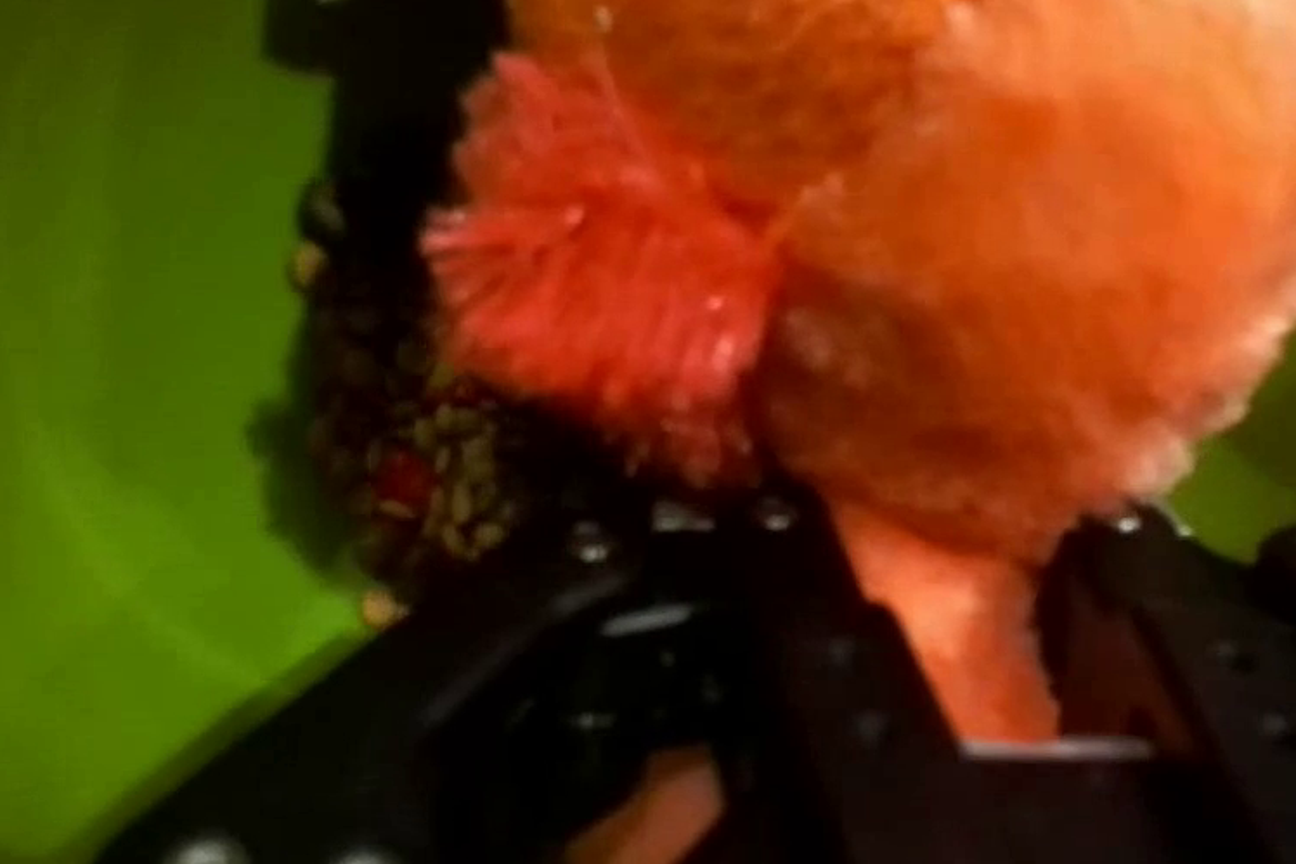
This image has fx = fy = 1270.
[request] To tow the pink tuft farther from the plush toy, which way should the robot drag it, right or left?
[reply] Left
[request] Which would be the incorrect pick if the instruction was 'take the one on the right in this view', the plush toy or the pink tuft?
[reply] The pink tuft
